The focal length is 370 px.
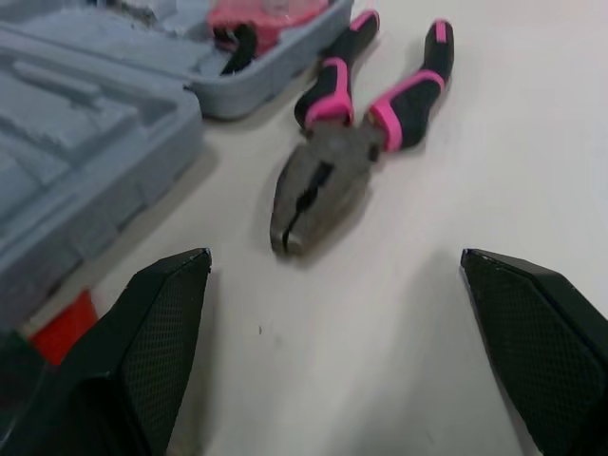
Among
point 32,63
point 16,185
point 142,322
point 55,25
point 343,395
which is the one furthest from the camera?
point 55,25

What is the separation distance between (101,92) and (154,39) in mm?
70

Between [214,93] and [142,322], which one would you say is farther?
[214,93]

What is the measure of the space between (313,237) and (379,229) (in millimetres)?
23

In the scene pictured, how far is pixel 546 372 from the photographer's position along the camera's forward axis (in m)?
0.068

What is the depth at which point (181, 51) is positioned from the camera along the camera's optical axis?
0.195 meters

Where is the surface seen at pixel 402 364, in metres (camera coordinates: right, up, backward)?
(0.024, -0.032, -0.089)

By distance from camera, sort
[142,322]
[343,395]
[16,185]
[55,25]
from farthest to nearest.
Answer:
[55,25]
[16,185]
[343,395]
[142,322]

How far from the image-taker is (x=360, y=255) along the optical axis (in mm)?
110

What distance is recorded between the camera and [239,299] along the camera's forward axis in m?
0.102

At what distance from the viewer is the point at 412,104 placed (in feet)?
0.454

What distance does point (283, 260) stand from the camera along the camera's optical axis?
11.0 cm

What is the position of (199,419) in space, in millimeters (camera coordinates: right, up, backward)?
(-24, -43, -84)

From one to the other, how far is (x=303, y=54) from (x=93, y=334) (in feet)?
0.505

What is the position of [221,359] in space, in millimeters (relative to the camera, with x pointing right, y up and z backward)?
(-20, -32, -92)

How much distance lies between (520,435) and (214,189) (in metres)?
0.109

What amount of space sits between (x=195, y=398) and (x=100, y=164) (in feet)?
0.306

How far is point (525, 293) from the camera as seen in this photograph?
74mm

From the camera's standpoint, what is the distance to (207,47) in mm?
196

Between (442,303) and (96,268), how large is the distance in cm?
9.9

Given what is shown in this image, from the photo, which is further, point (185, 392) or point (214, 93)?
point (214, 93)

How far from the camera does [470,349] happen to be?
3.55 inches
